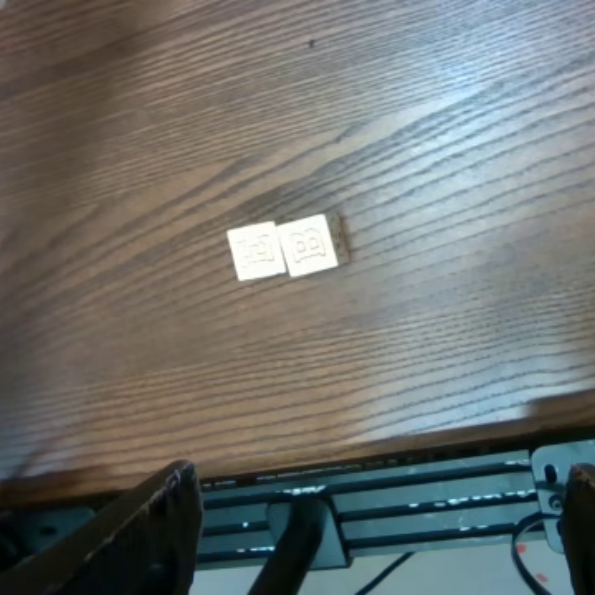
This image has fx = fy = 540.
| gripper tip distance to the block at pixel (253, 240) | 235 mm. |
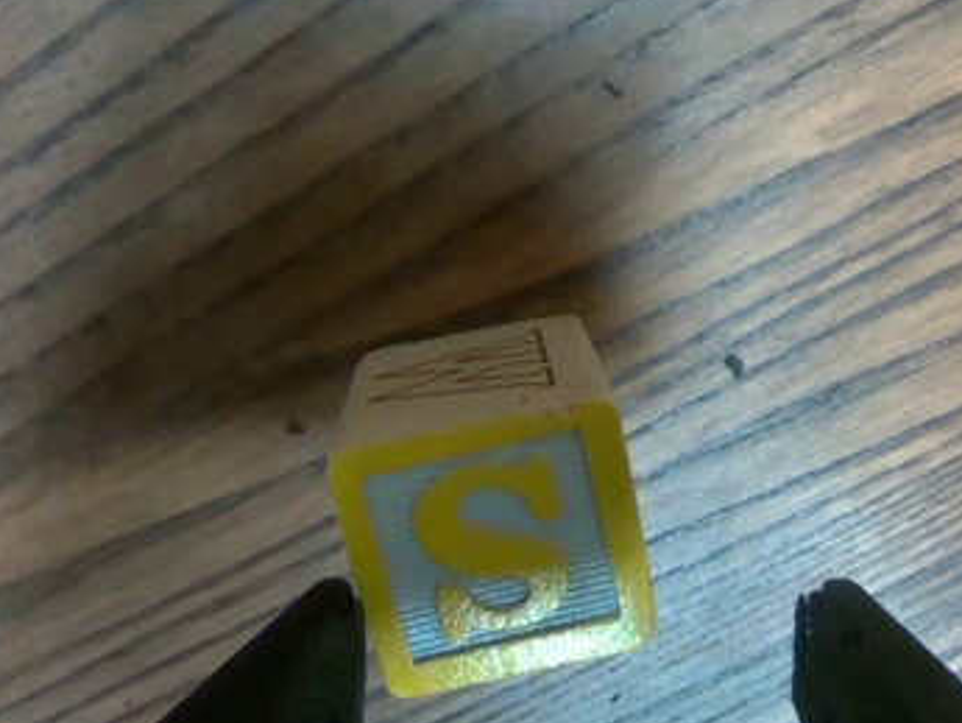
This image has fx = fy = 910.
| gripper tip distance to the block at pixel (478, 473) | 20 mm. |
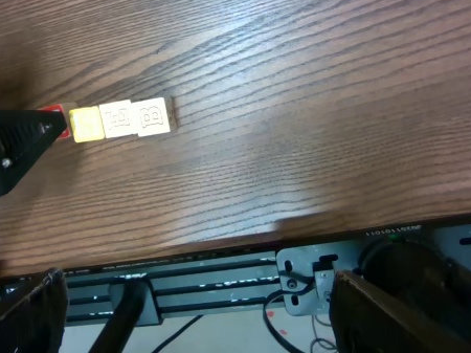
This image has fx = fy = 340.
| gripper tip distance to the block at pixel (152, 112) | 216 mm. |
